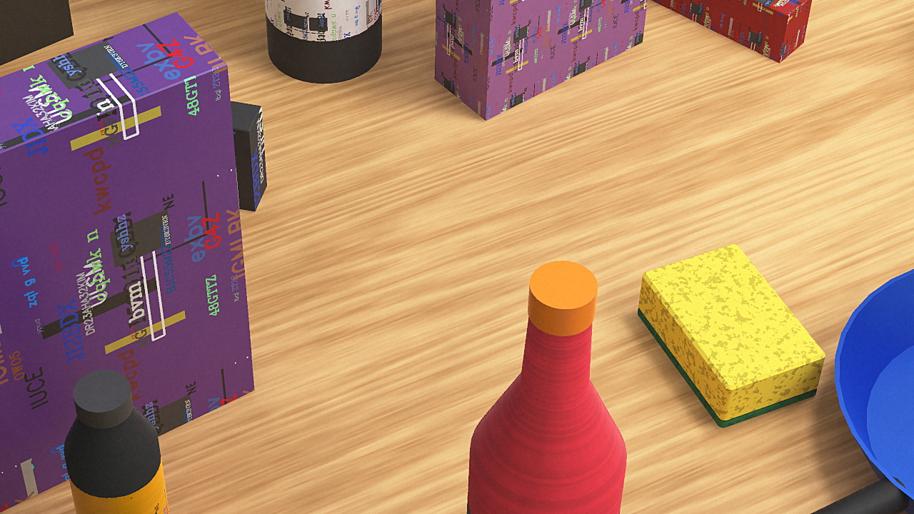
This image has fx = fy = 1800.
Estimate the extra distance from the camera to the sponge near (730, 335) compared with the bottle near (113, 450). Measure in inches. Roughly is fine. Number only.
7
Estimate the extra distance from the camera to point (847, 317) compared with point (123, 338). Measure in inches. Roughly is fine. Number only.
6
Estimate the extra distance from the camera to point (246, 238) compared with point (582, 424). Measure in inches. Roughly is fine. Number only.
16
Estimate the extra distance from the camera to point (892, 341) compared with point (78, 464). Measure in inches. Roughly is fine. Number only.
8
